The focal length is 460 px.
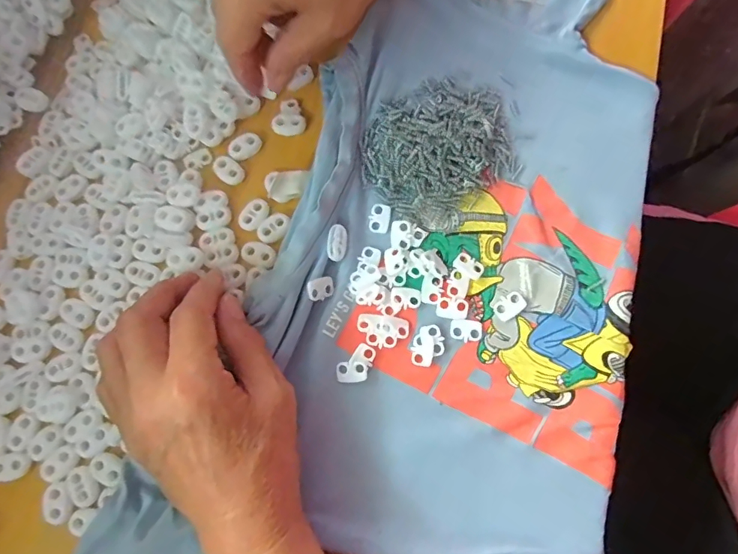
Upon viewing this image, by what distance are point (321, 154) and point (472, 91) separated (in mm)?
112

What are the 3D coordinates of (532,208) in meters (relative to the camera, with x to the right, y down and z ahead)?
(0.104, -0.044, 0.290)

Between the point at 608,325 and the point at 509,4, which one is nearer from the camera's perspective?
the point at 608,325

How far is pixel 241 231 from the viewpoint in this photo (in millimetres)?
295

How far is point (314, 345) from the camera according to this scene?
0.27 m

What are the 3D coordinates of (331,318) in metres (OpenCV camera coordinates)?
(-0.023, 0.025, 0.278)

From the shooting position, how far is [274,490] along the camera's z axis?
0.22 meters

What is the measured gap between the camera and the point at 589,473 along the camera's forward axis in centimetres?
25.7

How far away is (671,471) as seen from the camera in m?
0.43

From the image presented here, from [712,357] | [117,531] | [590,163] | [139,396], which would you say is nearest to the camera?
[139,396]

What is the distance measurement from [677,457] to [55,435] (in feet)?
1.67

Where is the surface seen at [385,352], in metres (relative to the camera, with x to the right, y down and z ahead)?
(0.010, 0.045, 0.275)

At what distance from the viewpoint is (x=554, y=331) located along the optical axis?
274 millimetres

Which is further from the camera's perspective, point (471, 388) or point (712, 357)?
point (712, 357)

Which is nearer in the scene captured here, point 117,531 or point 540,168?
point 117,531

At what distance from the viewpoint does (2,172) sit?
1.000 feet

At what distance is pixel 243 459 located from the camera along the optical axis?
21.7 centimetres

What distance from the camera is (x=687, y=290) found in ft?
1.41

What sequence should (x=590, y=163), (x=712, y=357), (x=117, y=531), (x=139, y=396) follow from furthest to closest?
(x=712, y=357) > (x=590, y=163) > (x=117, y=531) > (x=139, y=396)

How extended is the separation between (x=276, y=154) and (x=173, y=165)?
68mm

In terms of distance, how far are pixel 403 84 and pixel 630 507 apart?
0.43 m

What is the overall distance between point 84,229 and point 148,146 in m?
0.07

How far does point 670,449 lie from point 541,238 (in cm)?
30.1
